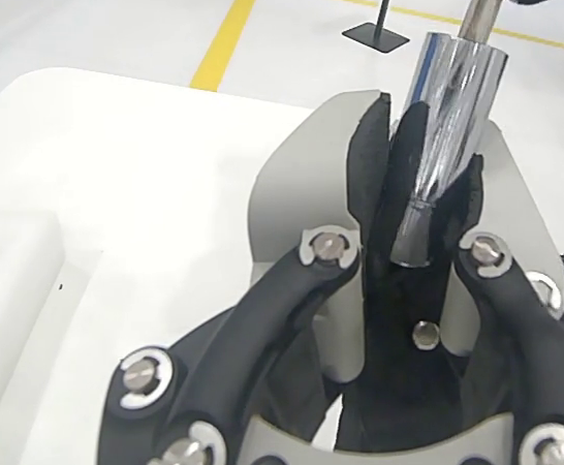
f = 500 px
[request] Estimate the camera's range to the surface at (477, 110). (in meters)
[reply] Approx. 0.102 m
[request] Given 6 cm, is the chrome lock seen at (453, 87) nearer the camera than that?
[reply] No
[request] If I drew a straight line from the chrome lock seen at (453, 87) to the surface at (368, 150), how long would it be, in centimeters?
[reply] Approx. 2.4 cm
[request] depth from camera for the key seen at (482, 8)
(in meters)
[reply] Approx. 0.098 m
